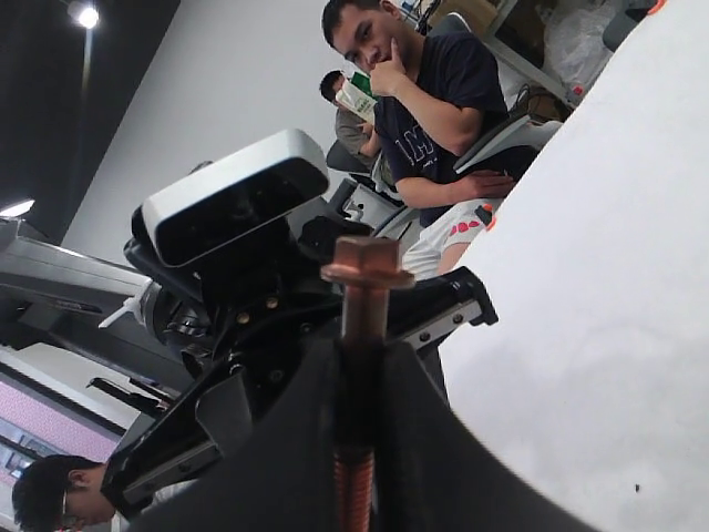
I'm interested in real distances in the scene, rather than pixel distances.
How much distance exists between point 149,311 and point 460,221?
107.5 centimetres

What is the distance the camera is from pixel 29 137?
3497 millimetres

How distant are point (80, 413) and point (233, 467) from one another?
4.05 meters

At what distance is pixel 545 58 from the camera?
8.093ft

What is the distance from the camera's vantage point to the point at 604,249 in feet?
1.38

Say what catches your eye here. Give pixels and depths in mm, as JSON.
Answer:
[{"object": "copper flanged bolt", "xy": [366, 278], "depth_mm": 102}, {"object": "ceiling lamp", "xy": [81, 17], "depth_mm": 3384}]

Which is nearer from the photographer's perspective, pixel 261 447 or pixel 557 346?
pixel 261 447

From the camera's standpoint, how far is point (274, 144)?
0.17 meters

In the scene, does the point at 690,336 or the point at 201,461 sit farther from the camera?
the point at 690,336

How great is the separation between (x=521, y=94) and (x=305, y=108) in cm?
155.0

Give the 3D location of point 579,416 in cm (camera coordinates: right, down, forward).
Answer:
(13.6, 10.8, 34.2)

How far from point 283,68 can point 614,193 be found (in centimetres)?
330.8

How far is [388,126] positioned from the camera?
5.185 ft

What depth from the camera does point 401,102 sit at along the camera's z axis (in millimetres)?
1365

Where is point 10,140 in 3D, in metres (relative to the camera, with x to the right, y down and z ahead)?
(-2.208, -0.648, 3.430)

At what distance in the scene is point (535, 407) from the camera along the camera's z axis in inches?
15.31

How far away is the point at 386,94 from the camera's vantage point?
1.40 m
